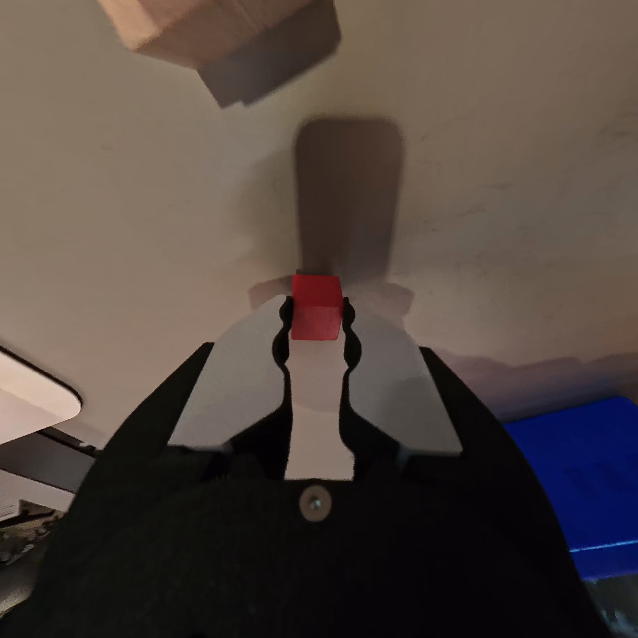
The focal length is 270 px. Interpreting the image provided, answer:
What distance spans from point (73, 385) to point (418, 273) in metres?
0.26

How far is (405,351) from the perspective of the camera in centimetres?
9.2

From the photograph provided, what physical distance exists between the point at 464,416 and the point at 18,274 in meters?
0.22

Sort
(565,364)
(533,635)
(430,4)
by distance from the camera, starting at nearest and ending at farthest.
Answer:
(533,635) → (430,4) → (565,364)

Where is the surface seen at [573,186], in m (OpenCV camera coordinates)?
(0.126, -0.066, 0.133)

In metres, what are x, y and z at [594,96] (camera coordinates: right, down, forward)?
(0.114, -0.092, 0.111)

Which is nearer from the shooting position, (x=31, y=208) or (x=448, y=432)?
(x=448, y=432)

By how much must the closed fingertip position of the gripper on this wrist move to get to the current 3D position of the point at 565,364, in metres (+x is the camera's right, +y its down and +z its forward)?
(0.205, 0.048, 0.078)

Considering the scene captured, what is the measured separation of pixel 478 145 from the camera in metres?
0.12

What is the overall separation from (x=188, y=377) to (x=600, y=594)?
172.89 inches

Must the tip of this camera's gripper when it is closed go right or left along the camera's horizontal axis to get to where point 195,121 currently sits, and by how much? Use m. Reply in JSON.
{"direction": "left", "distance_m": 0.049}

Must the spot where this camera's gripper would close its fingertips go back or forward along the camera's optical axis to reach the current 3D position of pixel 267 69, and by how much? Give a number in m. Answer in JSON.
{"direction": "back", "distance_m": 0.044}

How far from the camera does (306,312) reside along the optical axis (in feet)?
0.42

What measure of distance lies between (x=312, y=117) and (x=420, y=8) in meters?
0.05

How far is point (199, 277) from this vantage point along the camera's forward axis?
152 millimetres

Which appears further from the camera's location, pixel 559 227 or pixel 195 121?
pixel 559 227

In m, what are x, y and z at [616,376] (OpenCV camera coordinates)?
(0.264, 0.051, 0.237)

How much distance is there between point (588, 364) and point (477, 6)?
0.26 metres

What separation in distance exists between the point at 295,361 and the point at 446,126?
161 mm

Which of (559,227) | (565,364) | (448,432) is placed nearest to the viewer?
(448,432)

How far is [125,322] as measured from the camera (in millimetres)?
169

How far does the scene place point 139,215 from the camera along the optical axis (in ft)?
0.42

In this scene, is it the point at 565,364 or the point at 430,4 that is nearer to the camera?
the point at 430,4

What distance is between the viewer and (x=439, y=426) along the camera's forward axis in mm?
68

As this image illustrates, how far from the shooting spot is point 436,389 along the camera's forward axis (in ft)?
0.26

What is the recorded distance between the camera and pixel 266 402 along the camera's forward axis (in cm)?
7.2

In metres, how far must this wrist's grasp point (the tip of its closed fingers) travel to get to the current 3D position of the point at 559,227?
0.14
